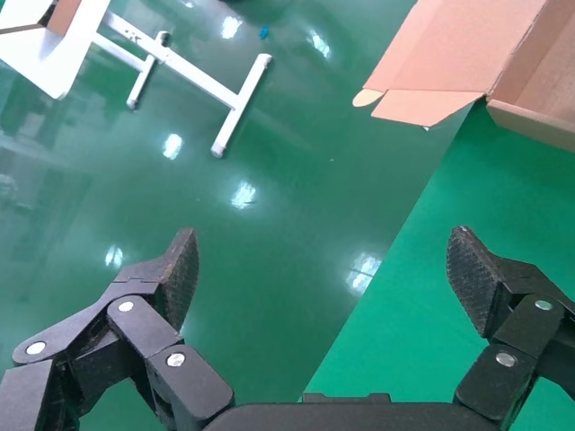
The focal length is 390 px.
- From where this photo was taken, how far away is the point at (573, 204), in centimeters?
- Close to 30.8 cm.
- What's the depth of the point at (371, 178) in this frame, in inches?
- Looks like 52.0 in.
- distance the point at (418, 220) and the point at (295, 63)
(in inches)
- Close to 56.0 in.
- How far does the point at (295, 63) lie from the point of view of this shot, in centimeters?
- I'd estimate 165.0 cm.
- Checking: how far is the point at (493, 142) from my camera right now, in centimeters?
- About 35.9 cm.
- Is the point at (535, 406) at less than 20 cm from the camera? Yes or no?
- no
